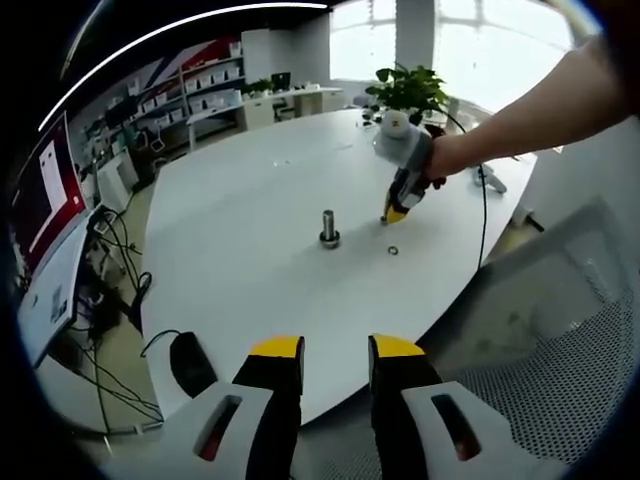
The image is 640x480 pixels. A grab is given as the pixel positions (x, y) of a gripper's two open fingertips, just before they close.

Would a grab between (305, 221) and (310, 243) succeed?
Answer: No

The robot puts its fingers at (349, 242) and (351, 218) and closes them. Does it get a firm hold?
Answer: No

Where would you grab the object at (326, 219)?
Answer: [[317, 229], [339, 227]]

